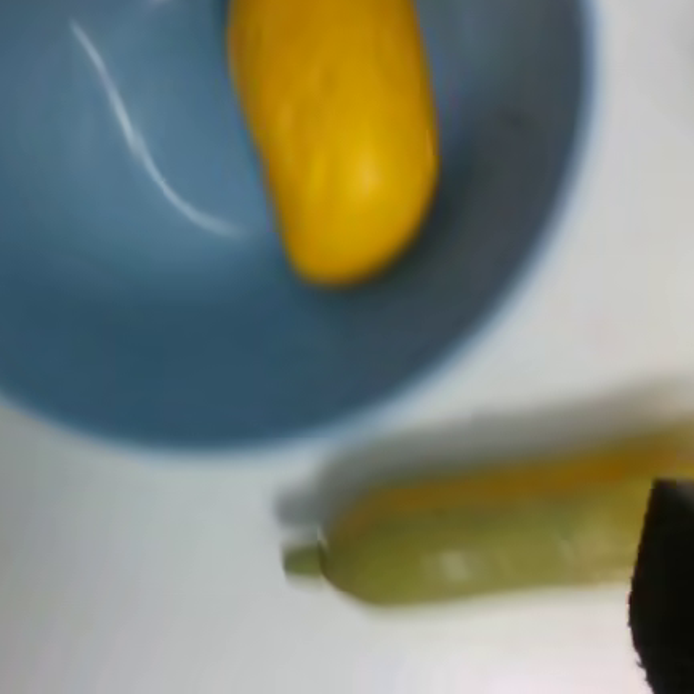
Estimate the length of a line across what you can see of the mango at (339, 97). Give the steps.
Real size ≈ 5.6 cm
Edges: (245, 117), (429, 79)
Size in pixels = sqrt((429 - 245)^2 + (117 - 79)^2) = 188 px
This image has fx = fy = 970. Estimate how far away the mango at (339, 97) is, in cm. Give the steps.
Distance = focal length * real size / size in pixels = 970 * 5.6 / 188 = 28.9 cm
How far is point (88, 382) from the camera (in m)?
0.281
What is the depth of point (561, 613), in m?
0.347
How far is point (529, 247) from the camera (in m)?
0.241
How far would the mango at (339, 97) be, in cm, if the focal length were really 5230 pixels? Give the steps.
Distance = focal length * real size / size in pixels = 5230 * 5.6 / 188 = 155.8 cm
